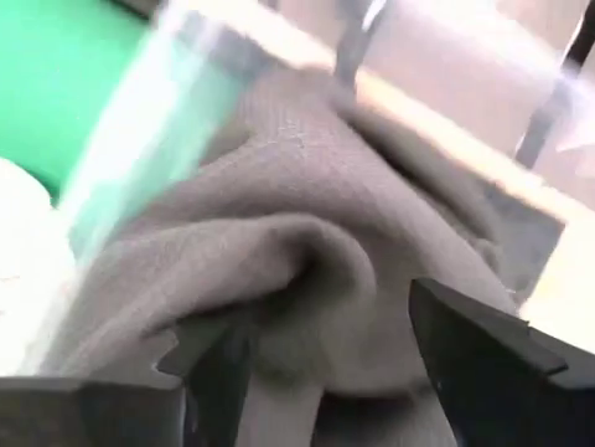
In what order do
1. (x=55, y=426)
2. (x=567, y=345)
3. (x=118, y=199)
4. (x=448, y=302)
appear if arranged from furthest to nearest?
(x=118, y=199) > (x=448, y=302) > (x=567, y=345) > (x=55, y=426)

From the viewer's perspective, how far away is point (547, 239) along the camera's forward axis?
0.956 feet

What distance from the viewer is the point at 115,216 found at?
0.829ft

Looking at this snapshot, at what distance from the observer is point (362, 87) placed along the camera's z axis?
0.275 m

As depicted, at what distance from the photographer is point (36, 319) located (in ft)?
0.706

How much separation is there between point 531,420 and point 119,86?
0.272 meters

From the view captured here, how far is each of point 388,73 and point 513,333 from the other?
0.798ft

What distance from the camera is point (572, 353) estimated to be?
6.5 centimetres

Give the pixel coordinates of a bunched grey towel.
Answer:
[310, 268]

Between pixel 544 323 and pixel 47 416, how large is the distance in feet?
1.104

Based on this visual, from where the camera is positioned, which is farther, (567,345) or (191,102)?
(191,102)

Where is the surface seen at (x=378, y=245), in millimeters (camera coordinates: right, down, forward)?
(26, 7, 126)

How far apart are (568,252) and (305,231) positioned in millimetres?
275

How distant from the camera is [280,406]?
0.129 m

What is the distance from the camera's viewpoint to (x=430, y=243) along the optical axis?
126 millimetres

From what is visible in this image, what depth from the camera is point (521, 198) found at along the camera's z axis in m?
0.290

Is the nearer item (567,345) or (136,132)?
(567,345)

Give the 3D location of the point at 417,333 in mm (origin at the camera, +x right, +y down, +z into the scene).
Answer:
(32, 30, 107)
